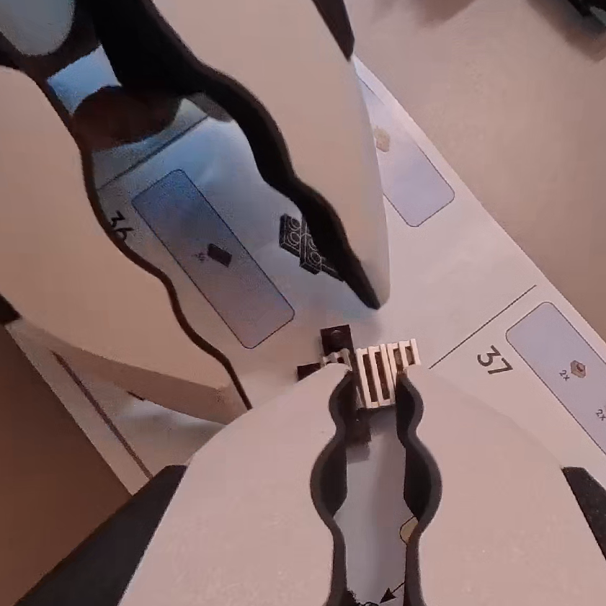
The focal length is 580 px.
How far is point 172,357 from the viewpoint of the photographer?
0.123 metres

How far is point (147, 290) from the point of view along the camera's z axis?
0.392ft

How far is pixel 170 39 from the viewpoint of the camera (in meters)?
0.116

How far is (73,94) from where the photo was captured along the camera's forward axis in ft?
0.643

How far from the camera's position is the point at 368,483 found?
0.481 feet

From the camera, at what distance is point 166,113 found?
0.161 metres
